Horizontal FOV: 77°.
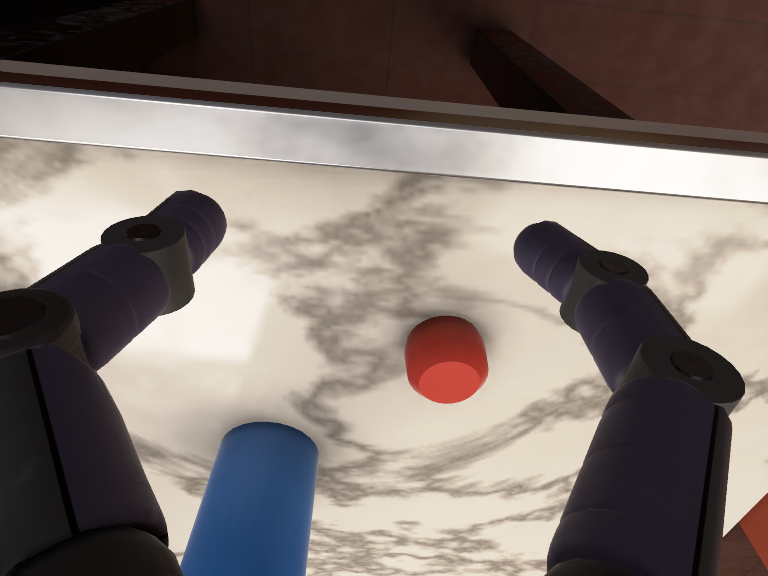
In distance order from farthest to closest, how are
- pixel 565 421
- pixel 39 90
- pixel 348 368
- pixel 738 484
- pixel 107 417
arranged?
pixel 738 484 > pixel 565 421 > pixel 348 368 > pixel 39 90 > pixel 107 417

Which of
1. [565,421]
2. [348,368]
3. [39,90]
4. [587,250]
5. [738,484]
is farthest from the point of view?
[738,484]

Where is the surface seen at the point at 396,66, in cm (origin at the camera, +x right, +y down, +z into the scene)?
(2.6, -45.9, 100.1)

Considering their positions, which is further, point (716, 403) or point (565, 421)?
point (565, 421)

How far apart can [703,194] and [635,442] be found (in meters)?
0.152

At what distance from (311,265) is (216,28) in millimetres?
948

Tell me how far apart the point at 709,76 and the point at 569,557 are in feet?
4.115

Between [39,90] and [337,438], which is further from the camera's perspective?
[337,438]

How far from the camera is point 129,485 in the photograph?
2.42 inches

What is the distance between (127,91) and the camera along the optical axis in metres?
0.165

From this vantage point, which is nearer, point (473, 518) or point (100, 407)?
point (100, 407)

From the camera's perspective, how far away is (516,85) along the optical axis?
0.666 meters

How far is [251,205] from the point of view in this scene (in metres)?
0.198

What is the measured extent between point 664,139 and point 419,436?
19.7 centimetres

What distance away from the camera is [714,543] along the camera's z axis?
0.061 meters

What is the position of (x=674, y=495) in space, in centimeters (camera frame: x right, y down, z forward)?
(3.9, 2.8, 6.4)

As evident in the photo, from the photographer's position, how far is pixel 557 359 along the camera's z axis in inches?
9.82

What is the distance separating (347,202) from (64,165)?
0.110 meters

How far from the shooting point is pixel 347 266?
0.215 m

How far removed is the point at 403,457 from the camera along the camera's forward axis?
29.8cm

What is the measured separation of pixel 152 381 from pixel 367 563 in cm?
23.4

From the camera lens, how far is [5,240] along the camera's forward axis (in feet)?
0.678

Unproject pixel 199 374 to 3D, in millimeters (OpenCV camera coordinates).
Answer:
(-97, 46, 255)
